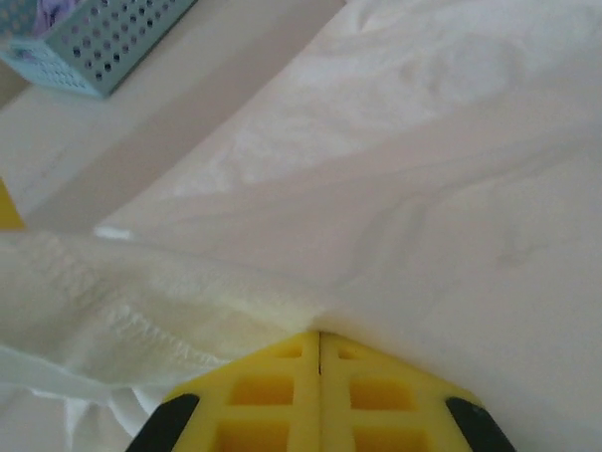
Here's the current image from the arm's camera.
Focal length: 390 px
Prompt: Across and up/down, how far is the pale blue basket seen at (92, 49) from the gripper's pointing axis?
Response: 24.1 cm left, 4.3 cm up.

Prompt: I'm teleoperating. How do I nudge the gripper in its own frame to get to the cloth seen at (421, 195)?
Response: 6.4 cm right, 3.0 cm down, 15.9 cm forward.

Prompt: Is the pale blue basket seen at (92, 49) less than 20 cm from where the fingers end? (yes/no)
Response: No.

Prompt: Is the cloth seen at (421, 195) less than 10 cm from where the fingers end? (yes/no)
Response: No.

